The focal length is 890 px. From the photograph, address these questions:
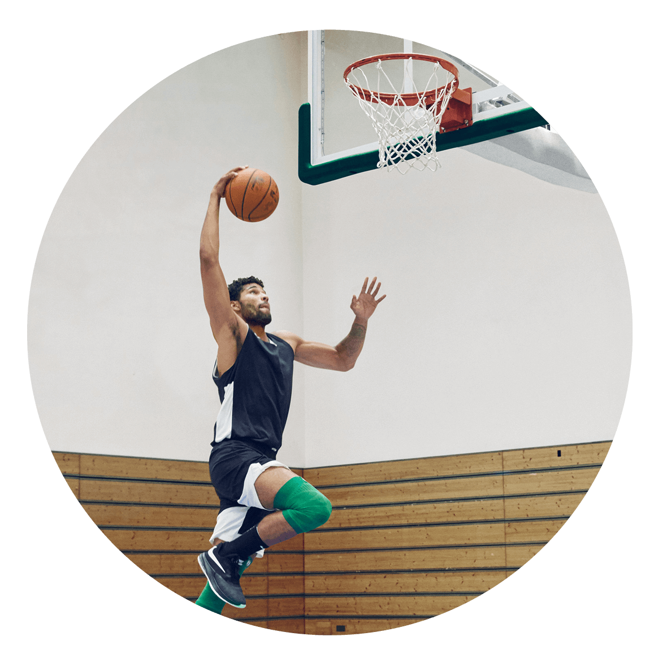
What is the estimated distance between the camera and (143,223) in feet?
23.0

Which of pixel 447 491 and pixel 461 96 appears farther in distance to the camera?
pixel 447 491

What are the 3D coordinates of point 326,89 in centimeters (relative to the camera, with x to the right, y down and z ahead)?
(-2, -194, 720)

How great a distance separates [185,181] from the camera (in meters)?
7.31

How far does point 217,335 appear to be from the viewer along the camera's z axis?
251 inches

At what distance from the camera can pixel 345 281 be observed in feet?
25.9

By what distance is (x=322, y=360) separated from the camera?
7.11 metres

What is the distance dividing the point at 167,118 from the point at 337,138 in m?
1.40

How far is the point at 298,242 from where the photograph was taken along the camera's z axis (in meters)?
8.12

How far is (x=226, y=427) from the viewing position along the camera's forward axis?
6502 mm

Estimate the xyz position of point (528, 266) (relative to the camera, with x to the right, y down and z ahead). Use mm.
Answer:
(1594, -498, 7087)

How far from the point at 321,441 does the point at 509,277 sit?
2.19 metres

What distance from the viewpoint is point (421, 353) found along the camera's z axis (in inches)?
295

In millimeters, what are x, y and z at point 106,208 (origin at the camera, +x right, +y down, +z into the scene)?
(-1707, -922, 6826)

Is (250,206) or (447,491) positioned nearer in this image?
(250,206)

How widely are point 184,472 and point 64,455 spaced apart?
1051 millimetres

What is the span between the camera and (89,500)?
21.2 ft

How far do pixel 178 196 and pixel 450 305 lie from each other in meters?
2.42

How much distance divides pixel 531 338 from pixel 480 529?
1.56 metres

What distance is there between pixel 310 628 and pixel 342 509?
1042mm
